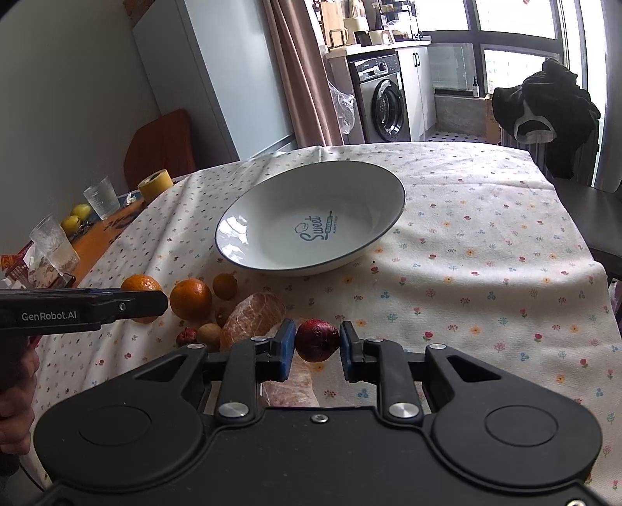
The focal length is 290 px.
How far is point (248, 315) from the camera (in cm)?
21.4
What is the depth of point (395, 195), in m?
0.289
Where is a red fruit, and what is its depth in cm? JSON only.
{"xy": [316, 336], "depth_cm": 12.2}
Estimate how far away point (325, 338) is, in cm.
12.3
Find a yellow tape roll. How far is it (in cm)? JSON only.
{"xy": [154, 185], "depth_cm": 55.5}
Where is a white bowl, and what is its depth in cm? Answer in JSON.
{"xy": [311, 218], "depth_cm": 33.9}
